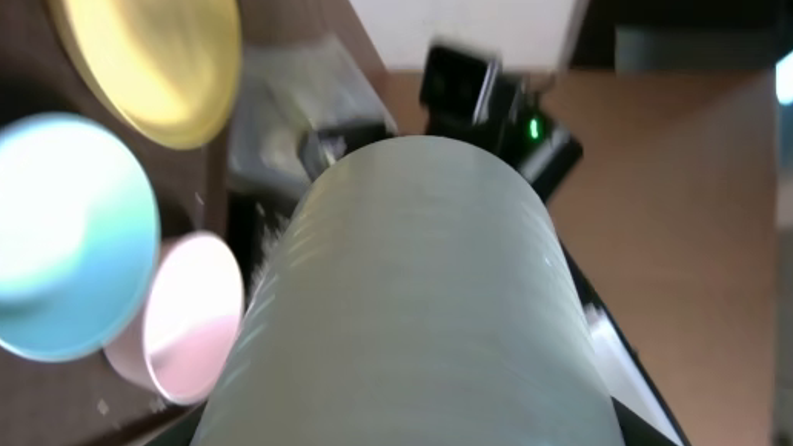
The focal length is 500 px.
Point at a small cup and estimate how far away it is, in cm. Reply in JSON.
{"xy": [168, 354], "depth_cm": 39.2}
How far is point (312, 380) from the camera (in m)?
0.07
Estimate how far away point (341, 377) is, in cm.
6.4
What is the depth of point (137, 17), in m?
0.34
